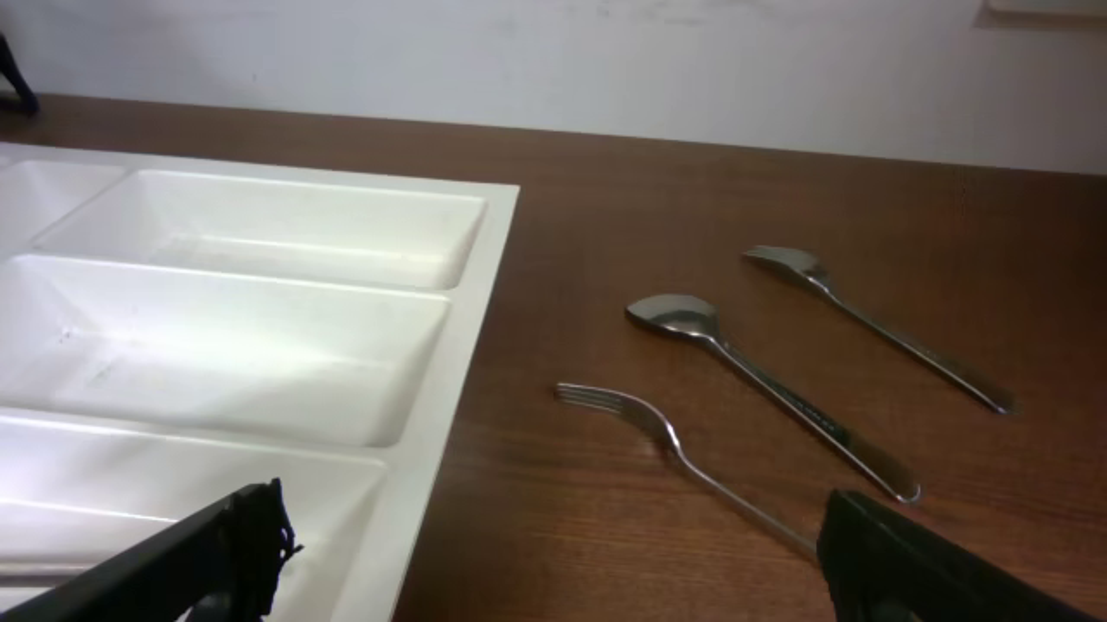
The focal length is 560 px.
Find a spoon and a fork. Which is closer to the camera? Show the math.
Spoon: pixel (675, 313), depth ≈ 35.4 cm
Fork: pixel (793, 261), depth ≈ 40.3 cm
Depths: 35.4 < 40.3
Closer: spoon
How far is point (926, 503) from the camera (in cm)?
26.8
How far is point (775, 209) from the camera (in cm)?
48.3
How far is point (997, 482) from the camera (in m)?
0.278
